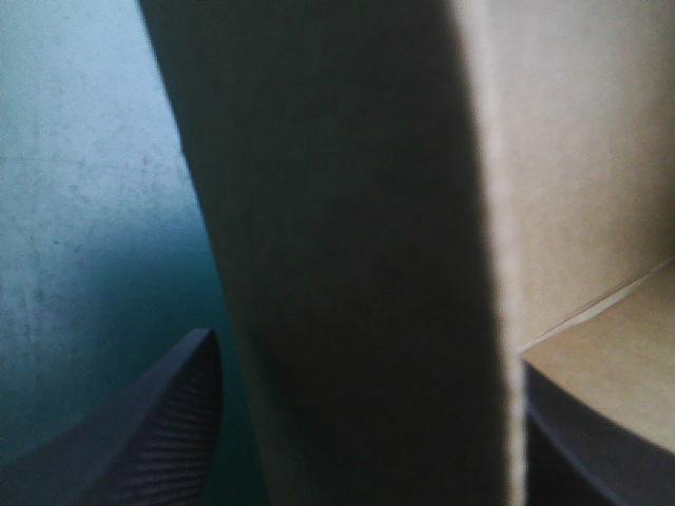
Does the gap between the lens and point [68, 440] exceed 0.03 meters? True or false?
True
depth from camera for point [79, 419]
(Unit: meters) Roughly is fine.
0.25 meters
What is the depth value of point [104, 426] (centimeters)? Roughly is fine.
8 centimeters
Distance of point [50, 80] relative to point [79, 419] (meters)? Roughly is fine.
0.18 meters
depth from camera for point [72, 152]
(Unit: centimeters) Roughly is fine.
28 centimeters
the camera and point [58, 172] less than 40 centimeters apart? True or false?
True
